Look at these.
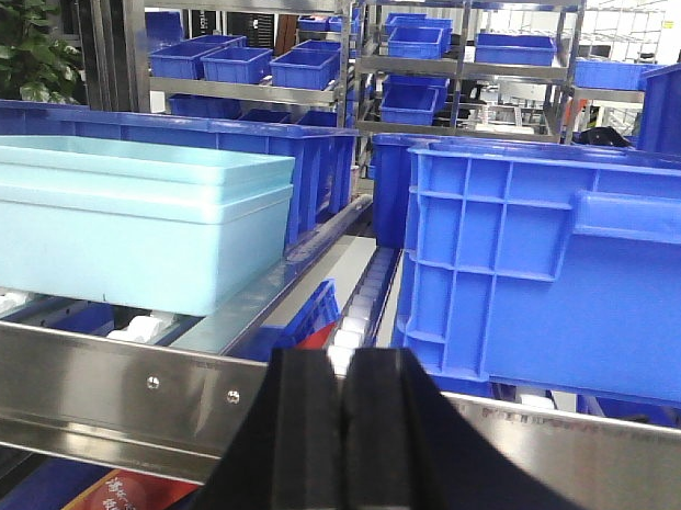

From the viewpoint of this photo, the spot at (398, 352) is 111 mm away.
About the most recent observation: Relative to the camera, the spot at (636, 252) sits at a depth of 355 mm.
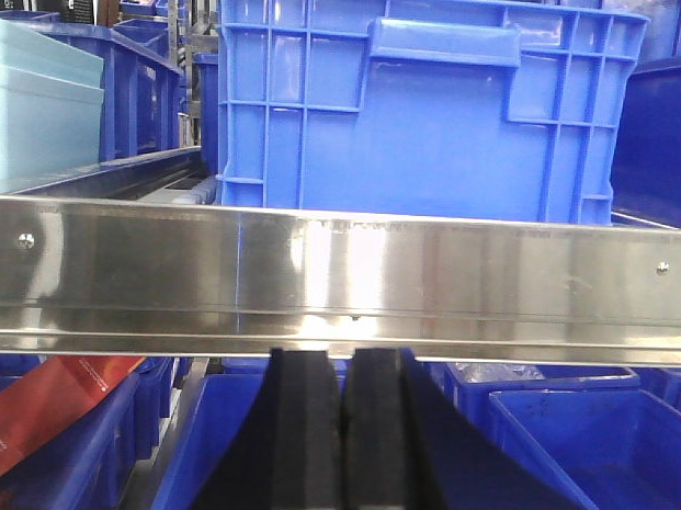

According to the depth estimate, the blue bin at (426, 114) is 392 mm from the camera.
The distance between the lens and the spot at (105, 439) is 765 mm.
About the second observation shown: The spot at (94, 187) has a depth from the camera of 470 mm.
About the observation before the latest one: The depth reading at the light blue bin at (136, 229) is 455 mm.
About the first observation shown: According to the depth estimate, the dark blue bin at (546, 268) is 368 mm from the camera.
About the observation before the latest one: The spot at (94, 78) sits 1072 mm from the camera.
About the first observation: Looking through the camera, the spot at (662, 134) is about 883 mm away.
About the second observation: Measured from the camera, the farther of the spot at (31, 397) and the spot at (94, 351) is the spot at (31, 397).
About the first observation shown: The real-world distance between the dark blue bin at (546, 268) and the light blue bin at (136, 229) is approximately 322 mm.
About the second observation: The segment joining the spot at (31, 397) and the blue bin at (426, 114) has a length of 744 mm.
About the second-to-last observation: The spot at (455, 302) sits 385 mm from the camera.
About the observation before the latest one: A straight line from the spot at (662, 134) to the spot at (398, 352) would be 949 mm long.
